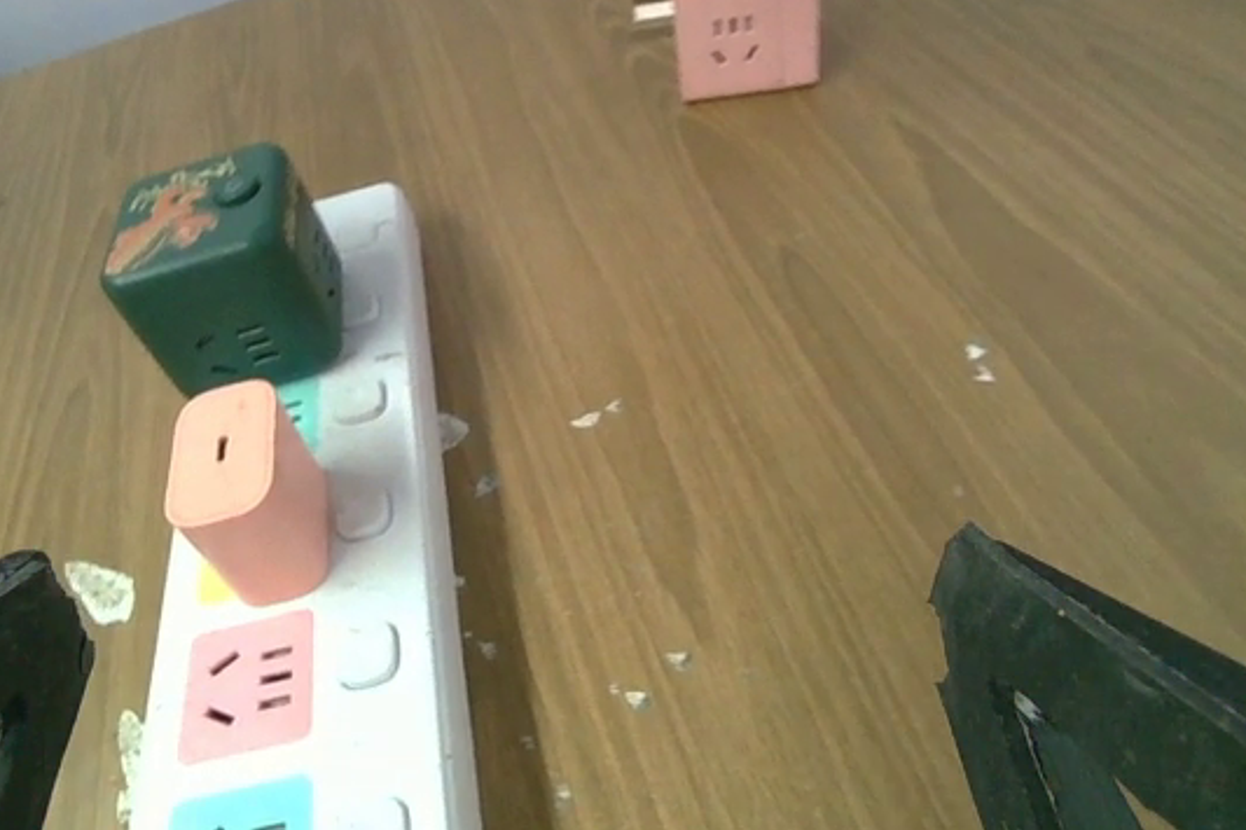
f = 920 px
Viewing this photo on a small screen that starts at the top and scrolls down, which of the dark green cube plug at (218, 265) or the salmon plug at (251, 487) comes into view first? The dark green cube plug.
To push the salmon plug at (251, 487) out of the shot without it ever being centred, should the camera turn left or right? Right.
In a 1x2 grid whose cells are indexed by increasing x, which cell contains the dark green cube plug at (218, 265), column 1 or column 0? Column 0.
